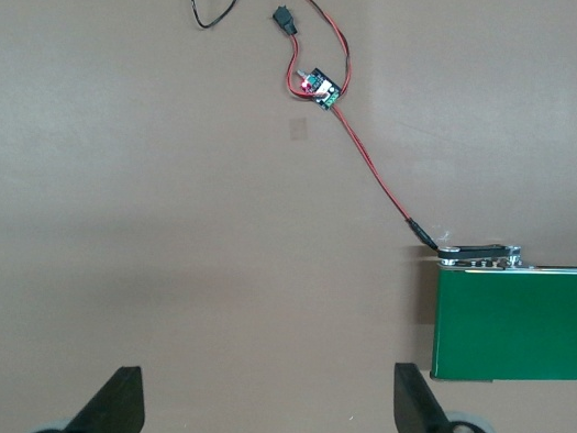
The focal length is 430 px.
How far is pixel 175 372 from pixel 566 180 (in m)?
0.637

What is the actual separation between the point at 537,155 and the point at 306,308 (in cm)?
39.9

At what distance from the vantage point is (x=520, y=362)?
0.559 m

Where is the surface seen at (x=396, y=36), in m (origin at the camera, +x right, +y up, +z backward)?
(0.147, 0.246, -0.575)

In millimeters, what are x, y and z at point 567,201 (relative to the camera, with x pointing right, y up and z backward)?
(405, 22, -604)

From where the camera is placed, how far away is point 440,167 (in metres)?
0.598

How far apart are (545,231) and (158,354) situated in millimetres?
596

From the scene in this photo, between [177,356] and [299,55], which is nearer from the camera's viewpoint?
[299,55]

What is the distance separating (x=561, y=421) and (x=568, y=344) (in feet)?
0.592

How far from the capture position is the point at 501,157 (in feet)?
1.956

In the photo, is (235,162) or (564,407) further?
(564,407)

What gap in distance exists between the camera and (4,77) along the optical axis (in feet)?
1.908

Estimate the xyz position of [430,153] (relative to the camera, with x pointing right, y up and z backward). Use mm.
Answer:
(200, 89, -596)

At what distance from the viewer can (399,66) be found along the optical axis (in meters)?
0.580

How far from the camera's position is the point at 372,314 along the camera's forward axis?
626mm

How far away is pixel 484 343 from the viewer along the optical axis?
22.00 inches

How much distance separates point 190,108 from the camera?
1.927ft

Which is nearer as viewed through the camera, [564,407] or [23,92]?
[23,92]

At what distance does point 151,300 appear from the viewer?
622 millimetres

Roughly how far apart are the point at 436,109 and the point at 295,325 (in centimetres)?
37.0

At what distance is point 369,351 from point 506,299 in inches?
8.08
